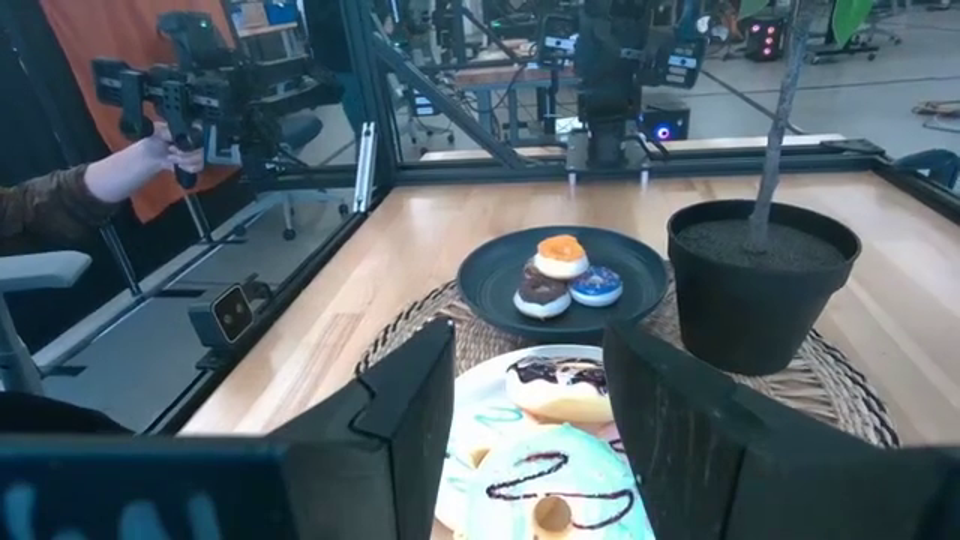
* **the pale blue donut at (555, 488) forward separation from the gripper tips along the gripper's axis:** 7.5 centimetres.
* **fingertip centering move for the pale blue donut at (555, 488):** Right: 2.4 centimetres; down: 11.4 centimetres.
* **gripper tip distance to the orange-iced donut at (560, 251):** 34.8 centimetres.
* **measured fingertip distance to the dark brown donut at (542, 294):** 32.5 centimetres.
